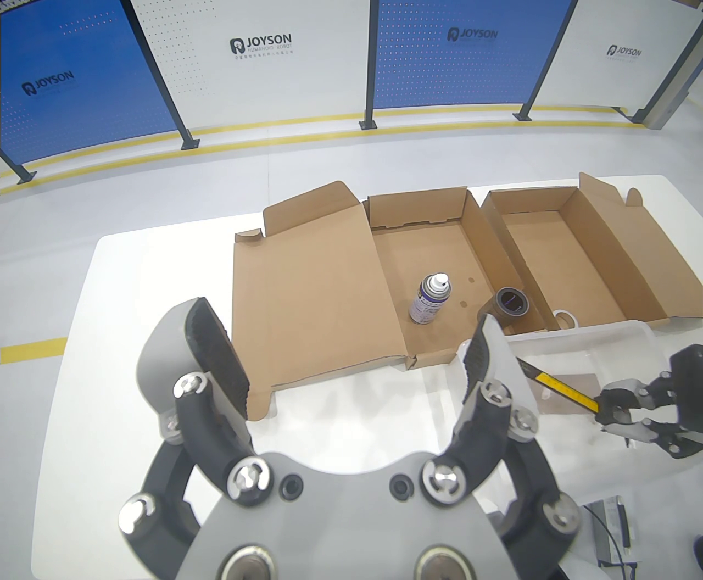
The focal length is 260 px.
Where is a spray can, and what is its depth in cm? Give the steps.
Position in the image: (428, 299)
Edge pixels: (419, 293), (444, 304)
Apparent size = sqrt((444 - 419)**2 + (304 - 293)**2) = 27 px
Actual size ~ 3.8 cm
Distance from the camera = focal length * actual size / apparent size = 260 * 3.8 / 27 = 36.6 cm
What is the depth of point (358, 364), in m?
0.374
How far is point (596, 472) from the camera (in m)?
0.346
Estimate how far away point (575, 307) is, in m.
0.470
